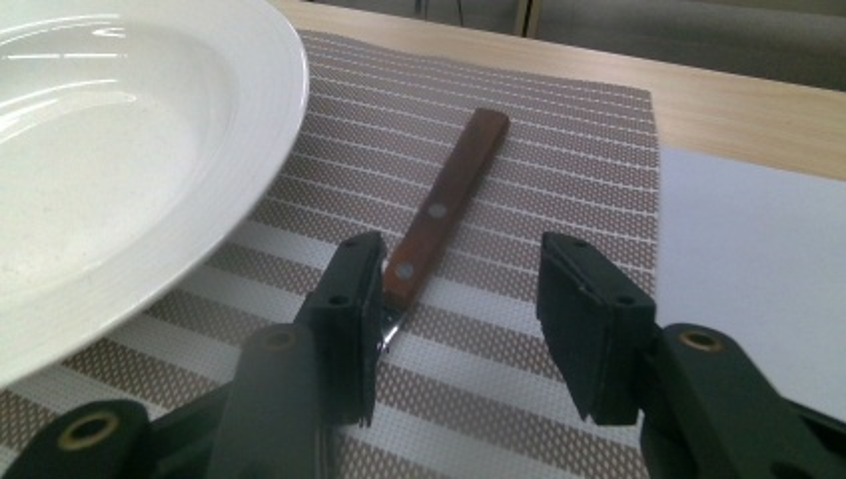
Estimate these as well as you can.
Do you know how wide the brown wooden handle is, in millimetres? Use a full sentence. To fit around the brown wooden handle, the fingers should spread 14 millimetres.
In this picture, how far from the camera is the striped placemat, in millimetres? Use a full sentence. The distance between the lens and the striped placemat is 120 millimetres.
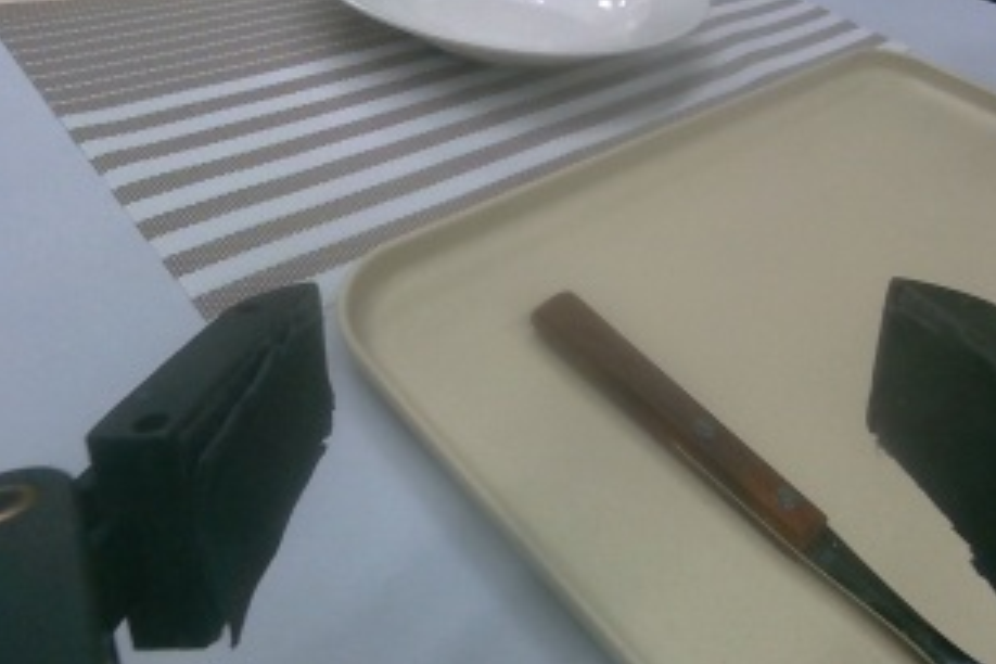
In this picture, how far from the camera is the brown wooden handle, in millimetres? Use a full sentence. The distance between the lens and the brown wooden handle is 197 millimetres.
